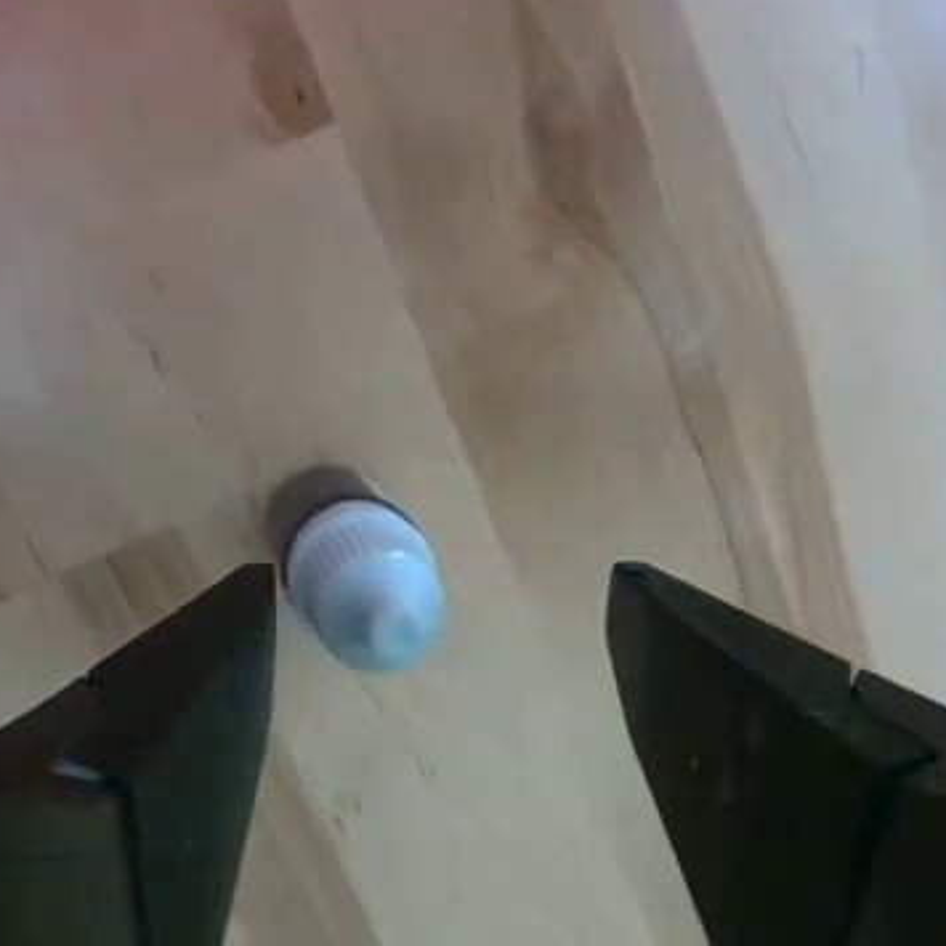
1. In this picture, how far from the camera is the white cap at (x=368, y=599)? Tell me briefly.
Estimated at 10.6 centimeters.
2. Not the length, the width: how wide is the white cap at (x=368, y=599)? Tell me briefly.
Around 2.4 centimeters, I'd say.
